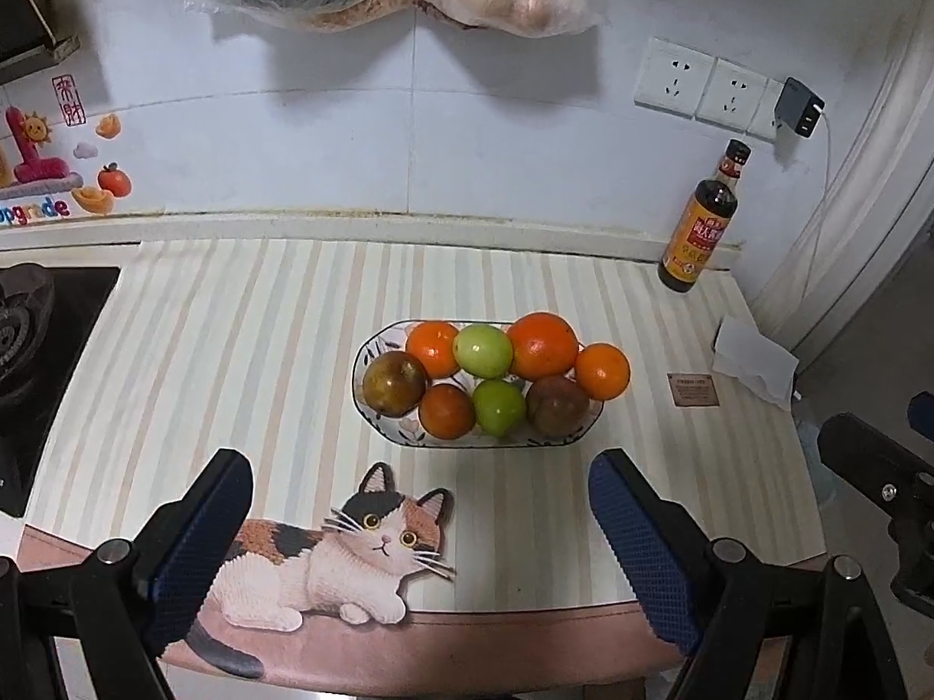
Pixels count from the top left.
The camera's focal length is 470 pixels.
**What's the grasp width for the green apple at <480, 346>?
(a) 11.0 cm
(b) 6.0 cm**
(b)

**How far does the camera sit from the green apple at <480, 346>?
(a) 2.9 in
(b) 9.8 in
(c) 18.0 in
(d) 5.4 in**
(c)

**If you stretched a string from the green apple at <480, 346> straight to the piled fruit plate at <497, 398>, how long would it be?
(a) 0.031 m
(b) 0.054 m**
(b)

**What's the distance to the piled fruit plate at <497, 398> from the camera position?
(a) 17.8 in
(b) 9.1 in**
(a)

